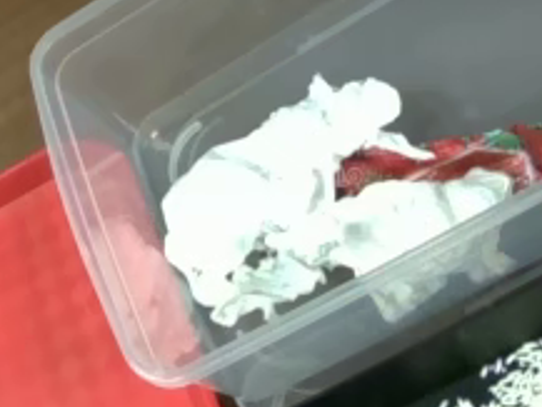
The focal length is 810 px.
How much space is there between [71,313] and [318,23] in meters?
0.203

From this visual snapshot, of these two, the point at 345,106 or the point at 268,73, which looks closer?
the point at 345,106

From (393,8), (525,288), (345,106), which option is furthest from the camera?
(393,8)

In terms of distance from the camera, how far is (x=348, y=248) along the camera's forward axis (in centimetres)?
35.4

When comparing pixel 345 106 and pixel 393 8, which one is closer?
pixel 345 106

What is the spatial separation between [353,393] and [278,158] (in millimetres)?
108

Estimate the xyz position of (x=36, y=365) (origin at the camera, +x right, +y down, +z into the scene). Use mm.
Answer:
(-123, 84, 417)

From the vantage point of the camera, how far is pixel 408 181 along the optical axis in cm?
35.7

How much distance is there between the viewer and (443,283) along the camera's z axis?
1.064 ft

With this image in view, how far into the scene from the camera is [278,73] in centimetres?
44.2

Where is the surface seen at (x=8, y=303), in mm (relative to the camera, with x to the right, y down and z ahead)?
(-144, 55, 437)

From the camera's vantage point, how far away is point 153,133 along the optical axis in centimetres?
44.4

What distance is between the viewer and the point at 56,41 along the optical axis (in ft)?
1.194

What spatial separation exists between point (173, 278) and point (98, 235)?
0.070 metres

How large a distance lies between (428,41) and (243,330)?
0.175 metres

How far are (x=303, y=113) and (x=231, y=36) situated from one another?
2.49 inches

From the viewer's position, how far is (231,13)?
404 mm

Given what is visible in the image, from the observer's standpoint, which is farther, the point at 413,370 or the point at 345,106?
the point at 345,106

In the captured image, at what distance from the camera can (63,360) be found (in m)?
0.413

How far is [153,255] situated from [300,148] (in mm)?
84

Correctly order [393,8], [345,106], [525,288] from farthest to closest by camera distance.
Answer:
1. [393,8]
2. [345,106]
3. [525,288]

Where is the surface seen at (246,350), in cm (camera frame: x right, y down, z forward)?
(-1.0, 5.1, 28.7)

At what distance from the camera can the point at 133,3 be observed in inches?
14.50
